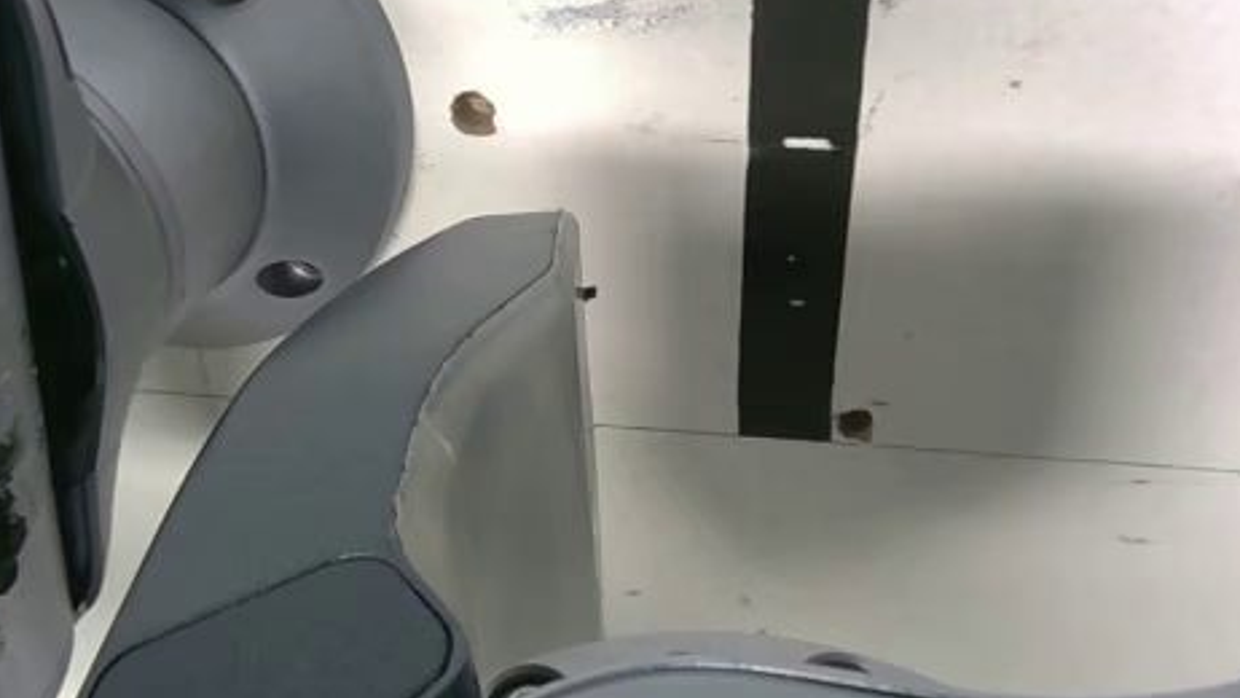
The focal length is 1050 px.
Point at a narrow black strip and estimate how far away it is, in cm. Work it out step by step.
Location: (814, 79)
Endpoints: (750, 53), (863, 59)
Size in pixels = sqrt((863 - 750)^2 + (59 - 53)^2) = 113 px
Real size: about 2.0 cm
Depth = focal length * real size / size in pixels = 1050 * 2.0 / 113 = 18.6 cm
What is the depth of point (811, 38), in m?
0.183
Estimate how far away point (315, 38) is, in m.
0.186
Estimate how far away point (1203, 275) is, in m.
0.194
